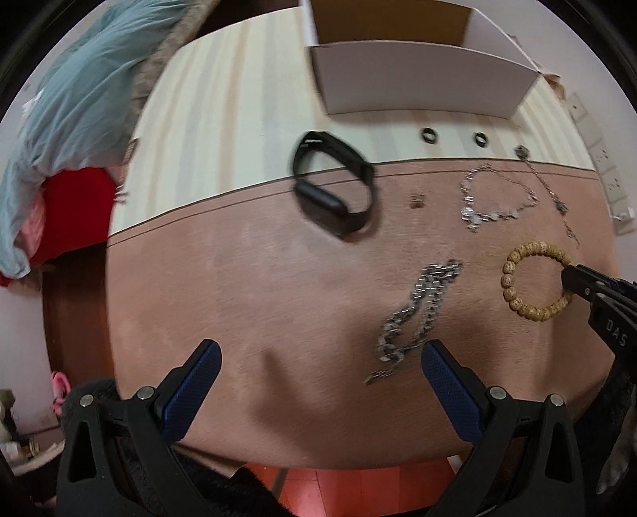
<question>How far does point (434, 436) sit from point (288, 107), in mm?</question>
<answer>286 mm</answer>
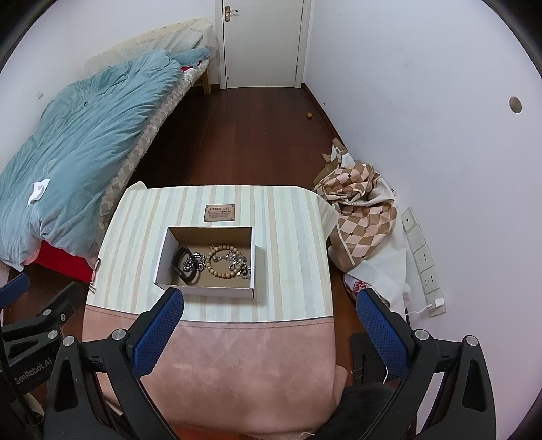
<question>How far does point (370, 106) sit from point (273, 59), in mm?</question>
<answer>1516 mm</answer>
